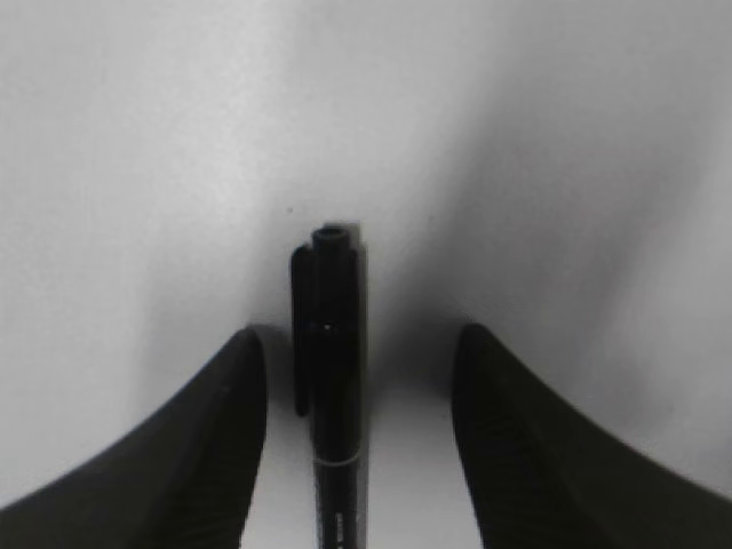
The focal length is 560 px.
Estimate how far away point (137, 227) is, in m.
0.10
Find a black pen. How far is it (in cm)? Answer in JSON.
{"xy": [324, 269], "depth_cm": 10.0}
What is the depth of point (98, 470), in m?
0.07
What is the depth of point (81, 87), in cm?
9.6
